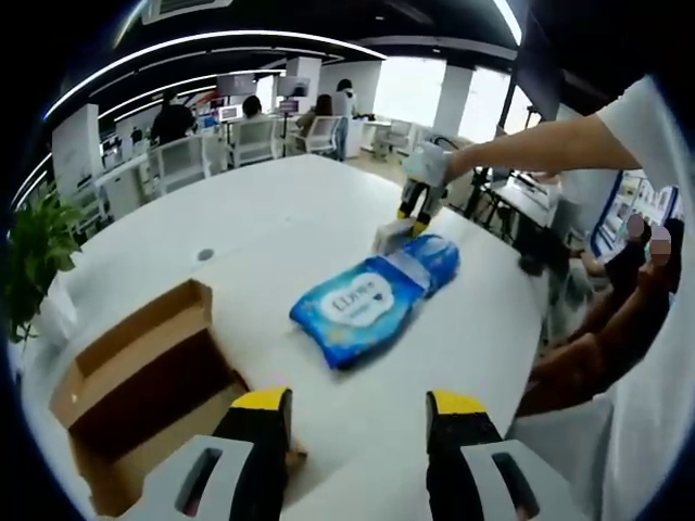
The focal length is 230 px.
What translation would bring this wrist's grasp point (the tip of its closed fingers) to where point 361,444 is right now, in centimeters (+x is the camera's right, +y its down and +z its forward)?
(0.5, 13.6, 9.0)

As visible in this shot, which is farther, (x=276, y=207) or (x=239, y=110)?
(x=239, y=110)

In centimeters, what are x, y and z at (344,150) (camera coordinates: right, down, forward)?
(-22.5, -208.2, 320.3)

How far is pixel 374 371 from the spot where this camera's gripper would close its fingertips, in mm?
177

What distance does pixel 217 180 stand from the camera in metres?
0.713

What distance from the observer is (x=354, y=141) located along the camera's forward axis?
11.343 feet

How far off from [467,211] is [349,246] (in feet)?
2.357

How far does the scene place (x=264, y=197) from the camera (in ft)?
2.030

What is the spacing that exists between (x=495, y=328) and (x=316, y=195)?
0.587 m

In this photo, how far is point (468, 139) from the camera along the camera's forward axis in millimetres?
3610

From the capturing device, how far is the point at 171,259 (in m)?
0.381

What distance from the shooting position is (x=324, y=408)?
9.53 inches

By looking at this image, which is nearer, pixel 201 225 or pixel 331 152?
pixel 201 225

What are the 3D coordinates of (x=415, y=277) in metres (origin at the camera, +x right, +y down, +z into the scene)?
(0.093, -0.007, 0.368)

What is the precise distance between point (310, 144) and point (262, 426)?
3.008m

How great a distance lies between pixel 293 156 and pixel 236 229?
2.304 ft

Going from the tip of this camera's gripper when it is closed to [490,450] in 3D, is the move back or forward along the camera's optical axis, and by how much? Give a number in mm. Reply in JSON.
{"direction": "back", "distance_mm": 75}

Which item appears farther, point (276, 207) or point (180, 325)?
point (276, 207)

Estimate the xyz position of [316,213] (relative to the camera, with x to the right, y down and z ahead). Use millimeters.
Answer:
(-110, -177, 569)

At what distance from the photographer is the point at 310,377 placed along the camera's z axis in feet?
0.883

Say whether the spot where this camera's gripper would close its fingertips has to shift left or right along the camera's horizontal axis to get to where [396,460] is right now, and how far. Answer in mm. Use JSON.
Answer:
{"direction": "right", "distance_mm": 46}

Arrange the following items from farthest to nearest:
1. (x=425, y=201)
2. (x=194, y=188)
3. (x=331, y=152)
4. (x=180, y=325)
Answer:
(x=331, y=152), (x=194, y=188), (x=425, y=201), (x=180, y=325)

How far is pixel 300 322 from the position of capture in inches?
11.39

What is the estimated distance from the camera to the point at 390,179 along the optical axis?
304.5 centimetres

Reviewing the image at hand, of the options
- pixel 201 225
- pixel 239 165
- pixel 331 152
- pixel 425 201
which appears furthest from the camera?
pixel 331 152

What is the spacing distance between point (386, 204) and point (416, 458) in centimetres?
63.3

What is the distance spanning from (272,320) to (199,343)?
133 millimetres
